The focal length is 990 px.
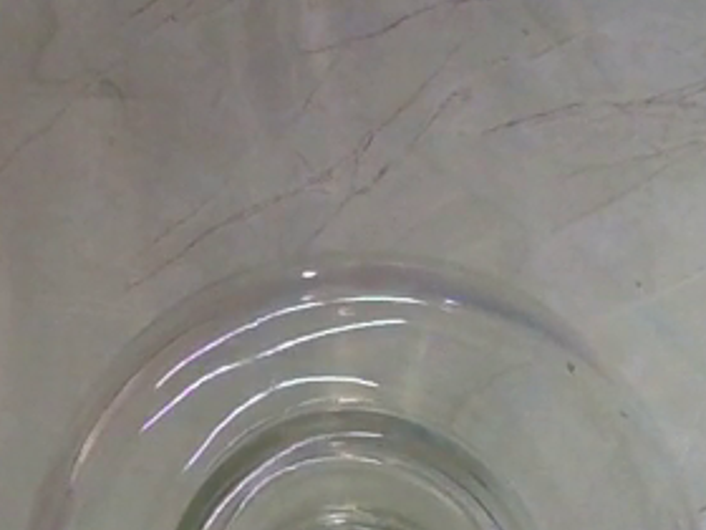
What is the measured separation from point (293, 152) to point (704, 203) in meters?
0.068

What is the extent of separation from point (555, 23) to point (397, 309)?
0.184 ft

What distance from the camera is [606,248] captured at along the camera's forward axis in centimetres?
16.4

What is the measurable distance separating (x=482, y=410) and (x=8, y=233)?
8.5 centimetres

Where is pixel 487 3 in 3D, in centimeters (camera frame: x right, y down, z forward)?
(2.3, -4.5, 17.1)

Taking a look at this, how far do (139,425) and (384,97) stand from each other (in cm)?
6.8

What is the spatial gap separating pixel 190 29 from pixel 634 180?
0.080 m

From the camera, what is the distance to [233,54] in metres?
0.171

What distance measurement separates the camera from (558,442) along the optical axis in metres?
0.158

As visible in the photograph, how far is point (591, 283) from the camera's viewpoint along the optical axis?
0.164 meters

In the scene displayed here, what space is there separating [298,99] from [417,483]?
0.067 m

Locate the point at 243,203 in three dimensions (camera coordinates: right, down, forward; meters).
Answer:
(-0.019, -0.011, 0.167)

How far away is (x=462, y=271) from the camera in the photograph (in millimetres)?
164

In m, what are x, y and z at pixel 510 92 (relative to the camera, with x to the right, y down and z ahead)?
(0.026, -0.029, 0.169)

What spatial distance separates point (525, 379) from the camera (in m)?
0.160

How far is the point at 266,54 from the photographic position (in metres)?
0.171

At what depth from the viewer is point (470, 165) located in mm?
167

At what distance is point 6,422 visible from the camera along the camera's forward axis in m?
0.163
